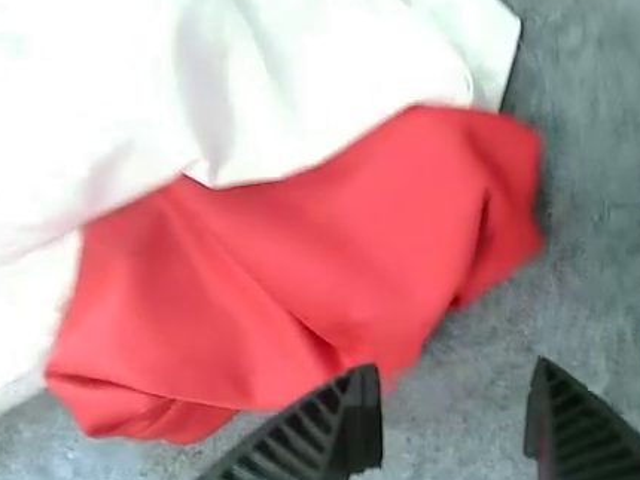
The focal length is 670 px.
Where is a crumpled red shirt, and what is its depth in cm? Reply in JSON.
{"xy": [302, 272], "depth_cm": 22.9}
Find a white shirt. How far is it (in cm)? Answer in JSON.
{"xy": [168, 64], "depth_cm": 20.1}
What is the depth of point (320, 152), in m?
0.227
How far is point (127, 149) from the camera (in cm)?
20.7
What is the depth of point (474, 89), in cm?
22.8
